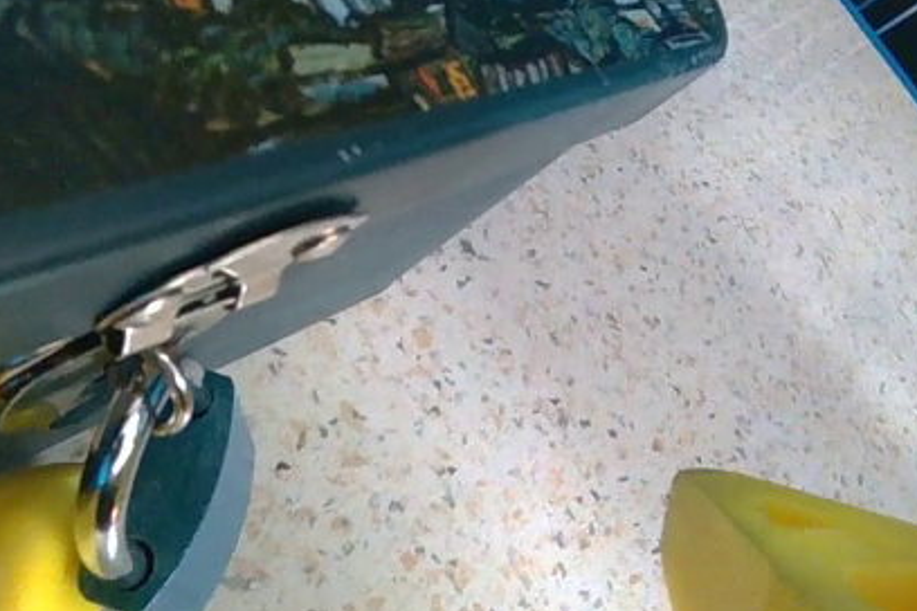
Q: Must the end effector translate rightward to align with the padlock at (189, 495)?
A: No.
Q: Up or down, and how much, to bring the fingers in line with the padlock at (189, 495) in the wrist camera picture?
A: Up: 0.1 inches.
